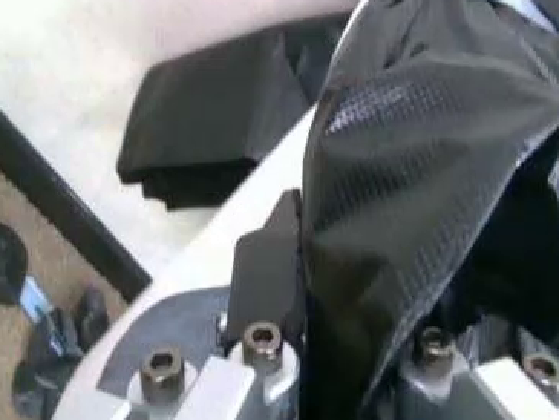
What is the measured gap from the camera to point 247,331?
9.2 centimetres

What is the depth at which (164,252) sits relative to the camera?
0.57 meters

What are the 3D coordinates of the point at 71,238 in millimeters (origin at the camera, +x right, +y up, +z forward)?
(-238, -24, 564)

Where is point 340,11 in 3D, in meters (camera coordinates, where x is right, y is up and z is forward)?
(0.044, 0.106, 0.358)

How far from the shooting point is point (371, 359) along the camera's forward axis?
0.296ft

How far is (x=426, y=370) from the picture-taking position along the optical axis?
0.291ft

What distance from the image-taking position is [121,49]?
400 mm

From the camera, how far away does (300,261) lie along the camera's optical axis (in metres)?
0.11

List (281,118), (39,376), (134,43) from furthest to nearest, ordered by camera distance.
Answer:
(39,376) → (134,43) → (281,118)

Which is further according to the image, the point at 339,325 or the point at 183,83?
the point at 183,83

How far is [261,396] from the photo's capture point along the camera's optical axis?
8.2 centimetres

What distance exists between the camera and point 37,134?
1.558 ft

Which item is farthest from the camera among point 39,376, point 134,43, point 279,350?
point 39,376

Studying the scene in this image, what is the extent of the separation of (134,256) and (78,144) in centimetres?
14.4

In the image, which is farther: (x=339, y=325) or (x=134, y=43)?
(x=134, y=43)

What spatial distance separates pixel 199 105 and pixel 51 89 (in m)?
0.17

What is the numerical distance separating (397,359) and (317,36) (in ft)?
0.86

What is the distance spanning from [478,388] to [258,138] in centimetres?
25.1

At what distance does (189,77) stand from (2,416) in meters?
0.32

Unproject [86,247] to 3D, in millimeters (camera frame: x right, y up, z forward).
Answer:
(-224, -33, 572)

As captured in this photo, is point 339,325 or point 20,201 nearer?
point 339,325

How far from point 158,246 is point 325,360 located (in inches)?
19.21

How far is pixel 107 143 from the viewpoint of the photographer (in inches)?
18.59
